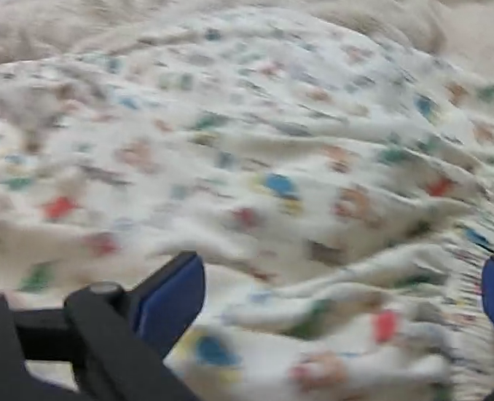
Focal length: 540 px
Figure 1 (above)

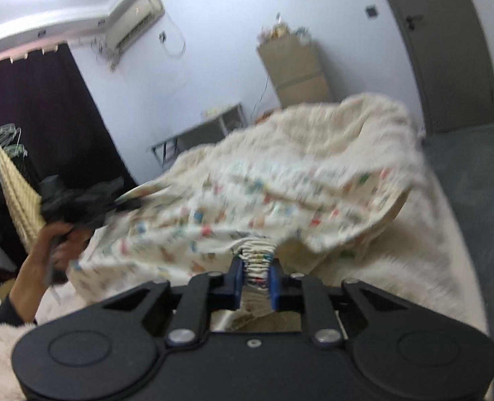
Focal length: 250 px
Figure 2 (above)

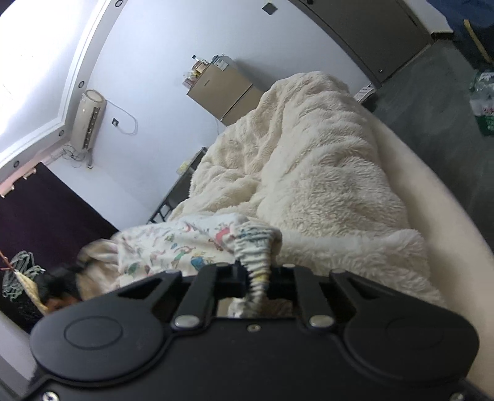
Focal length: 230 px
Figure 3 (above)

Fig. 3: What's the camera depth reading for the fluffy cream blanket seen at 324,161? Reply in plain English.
The camera is 280 millimeters from the fluffy cream blanket seen at 324,161.
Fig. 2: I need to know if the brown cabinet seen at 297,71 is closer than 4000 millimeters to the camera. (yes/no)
yes
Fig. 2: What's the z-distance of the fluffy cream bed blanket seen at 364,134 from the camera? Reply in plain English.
Maybe 617 millimeters.
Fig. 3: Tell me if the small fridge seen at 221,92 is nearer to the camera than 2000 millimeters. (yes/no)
yes
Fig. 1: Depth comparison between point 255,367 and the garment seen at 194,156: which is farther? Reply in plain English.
That would be the garment seen at 194,156.
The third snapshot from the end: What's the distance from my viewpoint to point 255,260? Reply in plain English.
I'd say 231 millimeters.
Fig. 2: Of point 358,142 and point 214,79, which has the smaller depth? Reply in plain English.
It looks like point 358,142 is nearer.
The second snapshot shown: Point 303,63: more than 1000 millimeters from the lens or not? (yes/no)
yes
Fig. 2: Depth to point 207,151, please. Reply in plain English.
1522 millimeters from the camera.
